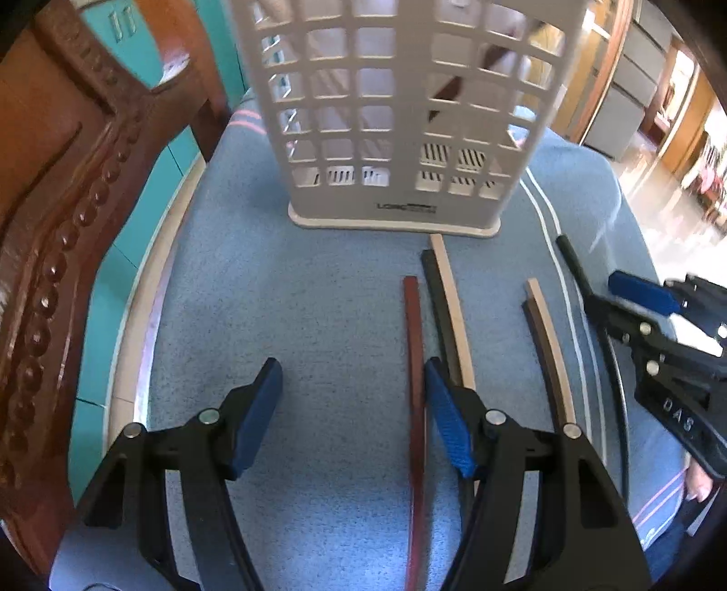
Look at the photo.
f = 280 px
Find the distance between the point at (300, 330) and the camera. Reply in plain English. -> Around 125 millimetres.
Find the distance between the point at (440, 102) and the camera. Reply in plain English. -> Around 84 millimetres.
Find the distance between the point at (206, 245) and the camera. Reply in plain English. -> Around 143 millimetres.
Find the distance between the point at (242, 185) and the camera. Reply in plain English. -> Around 163 millimetres.
Find the distance between the point at (400, 361) and the camera. Reply in plain English. -> Around 119 millimetres.
Find the distance between the point at (470, 415) and the camera. Reply in plain English. -> Around 77 millimetres.
